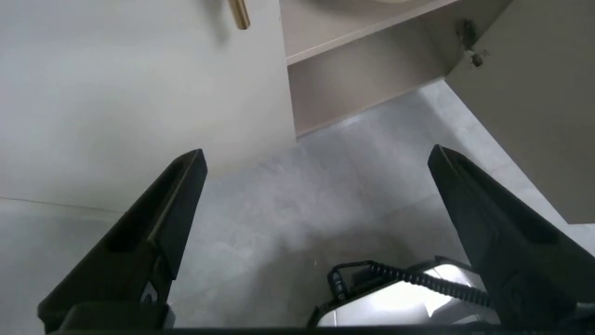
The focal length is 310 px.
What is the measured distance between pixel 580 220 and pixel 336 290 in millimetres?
520

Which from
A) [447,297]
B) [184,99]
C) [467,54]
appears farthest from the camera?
[467,54]

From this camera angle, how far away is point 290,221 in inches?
30.77

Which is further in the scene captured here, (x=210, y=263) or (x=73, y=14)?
(x=210, y=263)

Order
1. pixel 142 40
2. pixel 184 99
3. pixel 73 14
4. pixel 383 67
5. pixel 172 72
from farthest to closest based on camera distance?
pixel 383 67 → pixel 184 99 → pixel 172 72 → pixel 142 40 → pixel 73 14

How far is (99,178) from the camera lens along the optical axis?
0.448 m

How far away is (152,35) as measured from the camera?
24.0 cm

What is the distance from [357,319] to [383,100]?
481mm

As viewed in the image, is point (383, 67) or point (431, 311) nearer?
point (431, 311)

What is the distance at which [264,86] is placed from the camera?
39.2 centimetres

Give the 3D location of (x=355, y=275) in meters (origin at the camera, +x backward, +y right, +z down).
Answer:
(-0.559, 0.108, 0.192)

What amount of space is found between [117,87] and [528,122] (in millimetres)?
694

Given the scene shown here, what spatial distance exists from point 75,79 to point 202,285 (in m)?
0.624

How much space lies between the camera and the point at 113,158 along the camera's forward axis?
40.7cm

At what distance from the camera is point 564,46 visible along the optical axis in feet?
1.527

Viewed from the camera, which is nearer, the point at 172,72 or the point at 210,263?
the point at 172,72

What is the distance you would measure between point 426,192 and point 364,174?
0.534 feet

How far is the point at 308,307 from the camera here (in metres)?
0.738

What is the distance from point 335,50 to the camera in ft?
2.458

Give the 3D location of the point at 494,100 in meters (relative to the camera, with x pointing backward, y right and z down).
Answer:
(-0.630, 0.412, -0.150)

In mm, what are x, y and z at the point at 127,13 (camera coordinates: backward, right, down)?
(-213, -120, -112)

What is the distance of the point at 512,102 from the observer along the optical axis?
59.8cm

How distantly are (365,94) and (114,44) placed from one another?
0.587 metres
